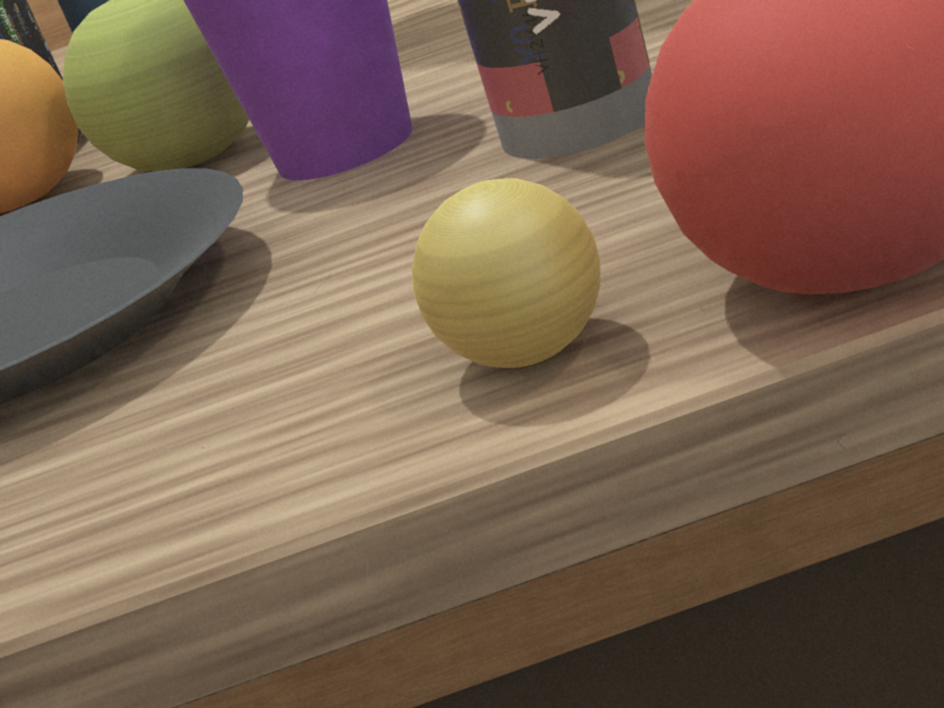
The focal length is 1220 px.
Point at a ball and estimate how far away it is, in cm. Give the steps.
Location: (505, 272)
Edge pixels: (439, 206), (573, 340)
Size in the image = sqrt((573 - 439)^2 + (340 - 206)^2) = 190 px
Real size: about 4.2 cm
Depth = focal length * real size / size in the image = 1220 * 4.2 / 190 = 27.0 cm
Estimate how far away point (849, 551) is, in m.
1.328
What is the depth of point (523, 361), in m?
0.270
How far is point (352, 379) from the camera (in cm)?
30.3
